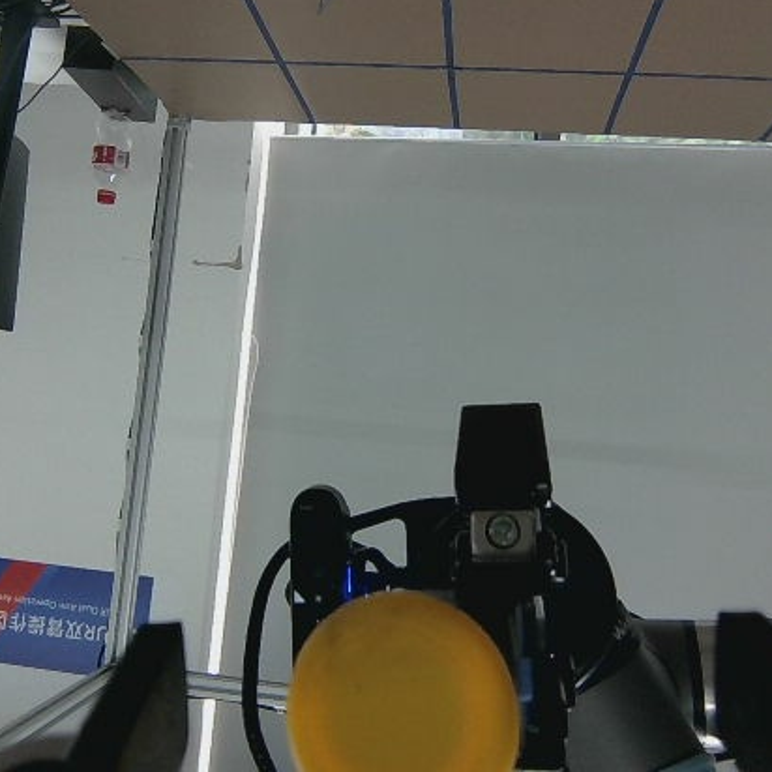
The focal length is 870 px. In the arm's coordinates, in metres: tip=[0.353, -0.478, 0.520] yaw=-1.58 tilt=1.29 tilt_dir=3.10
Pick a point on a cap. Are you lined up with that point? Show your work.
Cap: at (405, 688)
Where the gripper would land if it went straight down: above the image
Gap right in the image ≈ -0.007 m
Gap up in the image ≈ 0.004 m
Image right, in the arm's axes = (cos(yaw), sin(yaw)) = (cos(-1.58), sin(-1.58)) = (-0.009, -1.000)
Image up, in the arm's axes = (-sin(yaw), cos(yaw)) = (1.000, -0.009)
Move = gap right * image right + gap up * image up = -0.007 * (-0.009, -1.000) + 0.004 * (1.000, -0.009) = (0.004, 0.007) m
New position = tip + move = (0.353, -0.478) + (0.004, 0.007) = (0.357, -0.471) m
Length of the move = sqrt(0.004^2 + 0.007^2) = 0.008 m
Lined up (within 0.02 m)? 0.008 < 0.02, so yes
